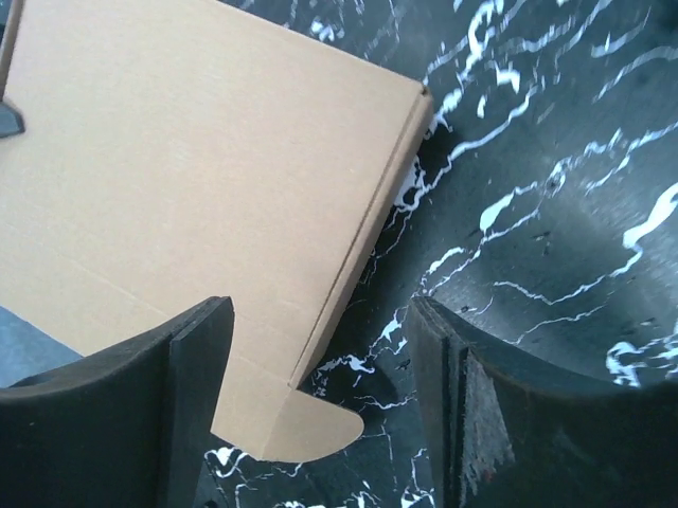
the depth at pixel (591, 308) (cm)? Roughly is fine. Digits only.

22

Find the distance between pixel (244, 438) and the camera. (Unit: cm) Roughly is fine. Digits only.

26

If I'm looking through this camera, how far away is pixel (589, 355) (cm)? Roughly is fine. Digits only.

22

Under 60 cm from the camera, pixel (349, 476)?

yes

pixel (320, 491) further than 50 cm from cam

no

